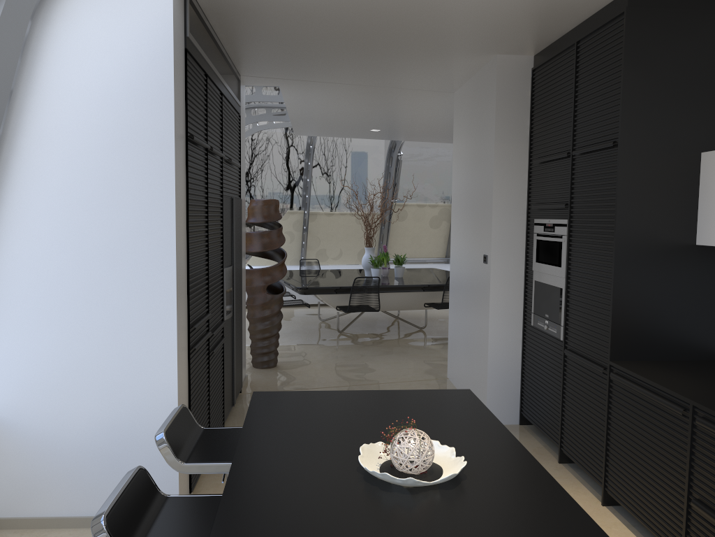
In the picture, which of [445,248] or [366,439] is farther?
[445,248]

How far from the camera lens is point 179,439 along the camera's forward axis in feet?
7.86

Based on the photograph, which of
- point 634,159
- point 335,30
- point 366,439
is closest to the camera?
point 366,439

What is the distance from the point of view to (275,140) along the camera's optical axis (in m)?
10.7

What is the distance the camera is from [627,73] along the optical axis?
3.39 metres

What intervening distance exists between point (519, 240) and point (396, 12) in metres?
2.02

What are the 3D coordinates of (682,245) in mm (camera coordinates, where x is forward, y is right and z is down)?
(3496, 1835, -128)

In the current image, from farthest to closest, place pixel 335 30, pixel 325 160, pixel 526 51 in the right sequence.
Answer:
pixel 325 160 > pixel 526 51 > pixel 335 30

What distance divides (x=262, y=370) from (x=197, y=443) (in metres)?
4.20

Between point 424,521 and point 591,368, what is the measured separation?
2.45 metres

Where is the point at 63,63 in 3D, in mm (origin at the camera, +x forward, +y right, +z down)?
(3081, -1461, -1020)

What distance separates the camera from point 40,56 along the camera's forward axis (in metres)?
3.07

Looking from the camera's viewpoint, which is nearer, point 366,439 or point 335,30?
point 366,439

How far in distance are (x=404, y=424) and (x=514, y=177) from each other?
9.65 ft

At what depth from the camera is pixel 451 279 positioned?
6298mm

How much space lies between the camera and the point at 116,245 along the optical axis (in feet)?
10.4

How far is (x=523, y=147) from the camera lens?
481 cm

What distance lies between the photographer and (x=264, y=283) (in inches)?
257

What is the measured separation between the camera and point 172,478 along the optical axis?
3.29 meters

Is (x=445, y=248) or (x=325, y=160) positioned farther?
(x=445, y=248)

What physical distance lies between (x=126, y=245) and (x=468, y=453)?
2031 mm

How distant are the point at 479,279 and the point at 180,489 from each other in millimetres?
2937

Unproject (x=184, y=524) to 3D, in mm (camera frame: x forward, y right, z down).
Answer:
(1836, -512, 757)
